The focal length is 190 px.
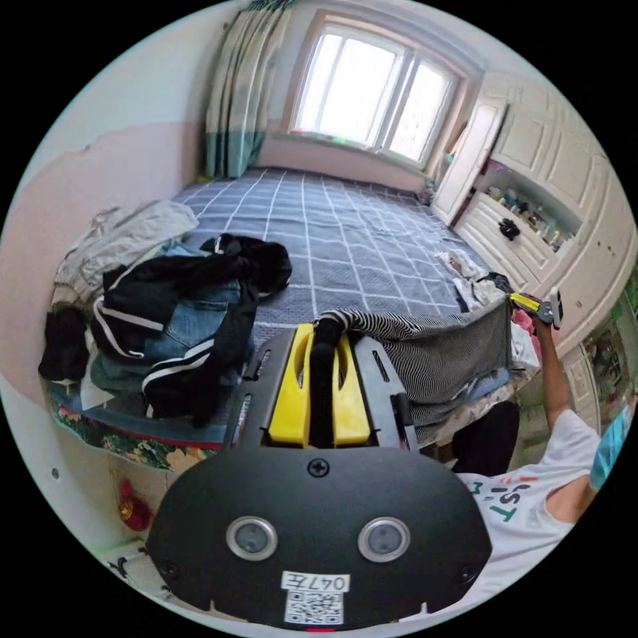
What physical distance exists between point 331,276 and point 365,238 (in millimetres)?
368

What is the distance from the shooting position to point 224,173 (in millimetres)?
953

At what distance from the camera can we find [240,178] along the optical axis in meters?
1.005

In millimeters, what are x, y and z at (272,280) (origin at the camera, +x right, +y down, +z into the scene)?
(-124, -109, 454)

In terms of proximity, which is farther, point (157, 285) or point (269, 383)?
point (157, 285)

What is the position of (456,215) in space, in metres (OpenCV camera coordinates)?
(1.095, -0.874, 1.122)

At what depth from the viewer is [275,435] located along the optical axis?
0.201 ft

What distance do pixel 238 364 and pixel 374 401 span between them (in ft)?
0.936

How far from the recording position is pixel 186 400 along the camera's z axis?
0.701 feet

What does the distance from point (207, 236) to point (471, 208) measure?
1.732 m

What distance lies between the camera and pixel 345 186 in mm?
1255

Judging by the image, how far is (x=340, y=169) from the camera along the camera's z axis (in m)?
1.246

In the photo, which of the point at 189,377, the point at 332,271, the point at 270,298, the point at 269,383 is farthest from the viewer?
the point at 332,271

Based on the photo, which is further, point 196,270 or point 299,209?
point 299,209

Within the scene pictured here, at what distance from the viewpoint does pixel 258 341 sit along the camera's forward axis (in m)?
0.375

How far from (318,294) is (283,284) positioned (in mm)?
96

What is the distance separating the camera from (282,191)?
942 mm

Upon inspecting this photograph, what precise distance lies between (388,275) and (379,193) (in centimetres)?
124.3

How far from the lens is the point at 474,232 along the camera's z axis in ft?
3.346

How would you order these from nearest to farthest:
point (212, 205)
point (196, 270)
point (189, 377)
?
point (189, 377) < point (196, 270) < point (212, 205)

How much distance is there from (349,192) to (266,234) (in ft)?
3.120

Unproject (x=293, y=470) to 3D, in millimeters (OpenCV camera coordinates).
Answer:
(-8, 44, 45)

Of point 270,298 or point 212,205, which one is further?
point 212,205
